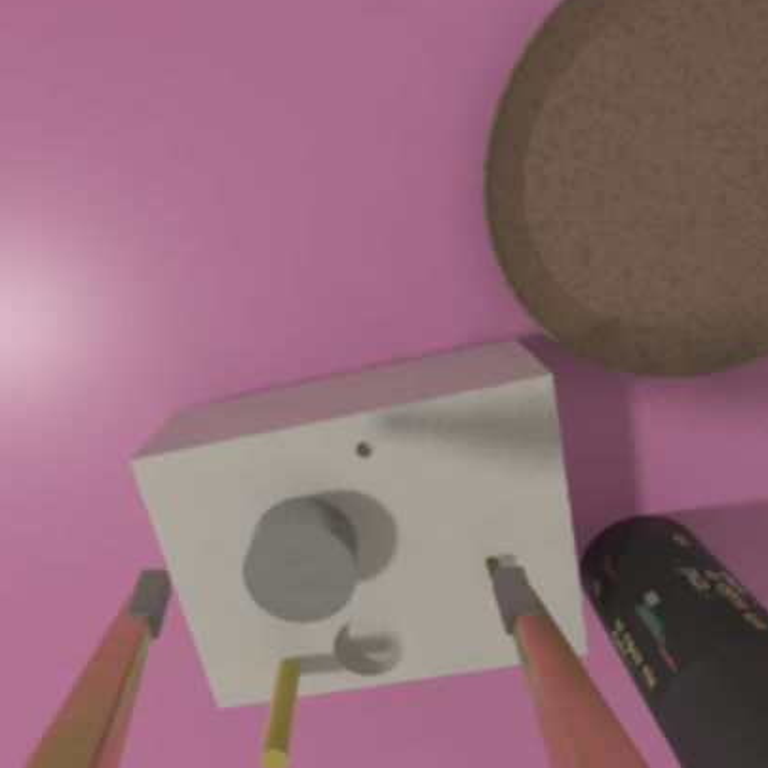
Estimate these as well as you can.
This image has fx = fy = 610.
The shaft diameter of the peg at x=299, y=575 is 1.5 inches.
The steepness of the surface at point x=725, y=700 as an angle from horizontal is 64 deg.
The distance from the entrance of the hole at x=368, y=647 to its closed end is 0.3 inches.
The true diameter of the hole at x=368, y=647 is 1.1 inches.
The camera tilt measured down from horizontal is 74 deg.
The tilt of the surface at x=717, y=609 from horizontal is 90 deg.
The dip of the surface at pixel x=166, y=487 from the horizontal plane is 0 deg.
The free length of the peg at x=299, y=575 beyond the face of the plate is 0.8 inches.
